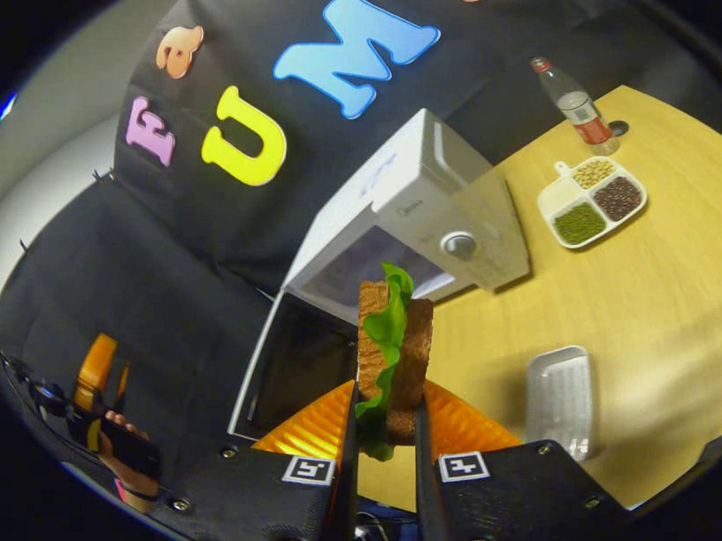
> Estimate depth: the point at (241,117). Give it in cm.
62.8 centimeters
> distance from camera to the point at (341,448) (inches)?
3.1 inches
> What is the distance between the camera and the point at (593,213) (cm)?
30.9 centimeters
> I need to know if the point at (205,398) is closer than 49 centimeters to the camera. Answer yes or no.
no
